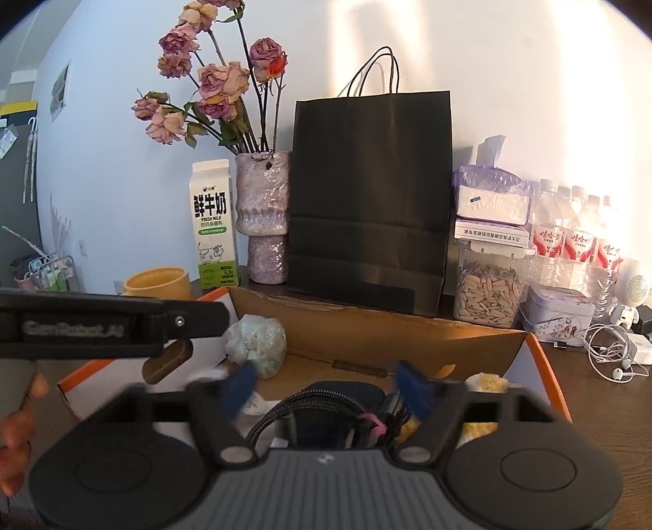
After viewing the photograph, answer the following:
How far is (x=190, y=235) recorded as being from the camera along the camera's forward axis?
29.95 inches

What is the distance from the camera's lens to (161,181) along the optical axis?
2.484 ft

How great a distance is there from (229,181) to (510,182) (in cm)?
43.5

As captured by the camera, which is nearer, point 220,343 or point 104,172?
point 220,343

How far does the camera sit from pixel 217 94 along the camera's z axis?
14.28 inches

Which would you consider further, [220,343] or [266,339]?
[220,343]

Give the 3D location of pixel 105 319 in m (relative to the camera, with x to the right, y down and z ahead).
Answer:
(-0.076, 0.008, 0.084)

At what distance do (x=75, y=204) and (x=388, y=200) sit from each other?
1567 millimetres

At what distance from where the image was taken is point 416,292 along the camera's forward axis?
17.05 inches

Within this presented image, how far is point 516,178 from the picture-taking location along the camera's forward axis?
30.7 centimetres

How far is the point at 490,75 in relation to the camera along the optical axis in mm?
356

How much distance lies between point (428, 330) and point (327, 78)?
1.651 ft

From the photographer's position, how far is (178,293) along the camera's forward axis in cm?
35.4

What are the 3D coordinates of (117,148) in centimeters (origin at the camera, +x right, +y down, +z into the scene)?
(-76.2, -53.1, 81.3)

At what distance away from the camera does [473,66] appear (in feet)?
1.19

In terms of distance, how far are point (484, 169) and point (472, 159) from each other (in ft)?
0.45

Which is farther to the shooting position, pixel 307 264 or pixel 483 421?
pixel 307 264

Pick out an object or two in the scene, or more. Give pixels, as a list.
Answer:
- cable coil [326, 401]
